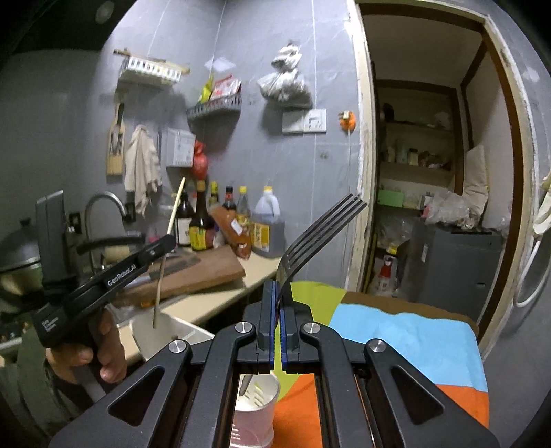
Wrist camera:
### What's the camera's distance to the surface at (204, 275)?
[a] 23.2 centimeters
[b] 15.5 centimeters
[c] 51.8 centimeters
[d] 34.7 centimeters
[c] 51.8 centimeters

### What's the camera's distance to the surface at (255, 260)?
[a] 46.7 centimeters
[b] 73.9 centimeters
[b] 73.9 centimeters

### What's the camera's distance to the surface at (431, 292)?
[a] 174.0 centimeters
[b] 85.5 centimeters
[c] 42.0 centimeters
[b] 85.5 centimeters

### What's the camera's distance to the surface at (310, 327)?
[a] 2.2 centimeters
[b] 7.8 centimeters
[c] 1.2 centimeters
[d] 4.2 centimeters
[b] 7.8 centimeters

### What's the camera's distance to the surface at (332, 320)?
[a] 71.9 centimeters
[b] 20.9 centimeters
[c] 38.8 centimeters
[c] 38.8 centimeters

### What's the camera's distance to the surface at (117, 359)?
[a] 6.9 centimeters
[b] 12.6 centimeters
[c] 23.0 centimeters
[b] 12.6 centimeters

